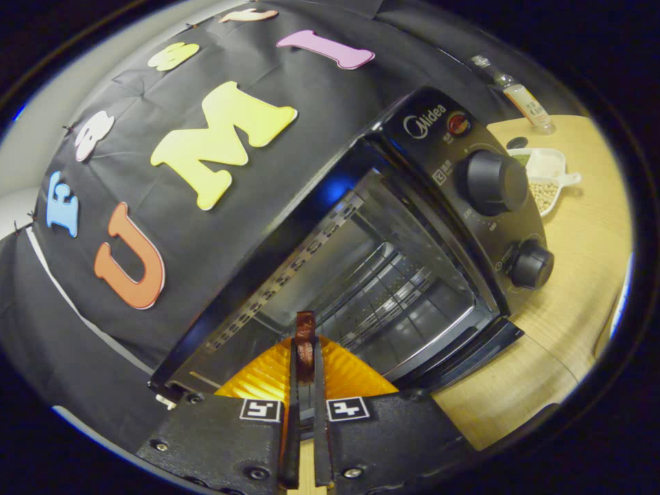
**Compute the depth of the point at column 324, row 276 in camera coordinates.**
34.5 cm, roughly.

**Compute the depth of the orange ribbed tray at column 342, row 374 in camera coordinates.**
8.9 cm, roughly.

**Compute the depth of the point at column 123, row 255 in camera coordinates.**
43.6 cm, roughly.

**Compute the depth of the point at column 167, row 253 in camera coordinates.**
46.2 cm, roughly.

**Compute the depth of the point at column 316, row 267 in camera coordinates.**
34.2 cm, roughly.

**Compute the depth of the point at column 311, row 154 in camera coordinates.**
46.1 cm, roughly.

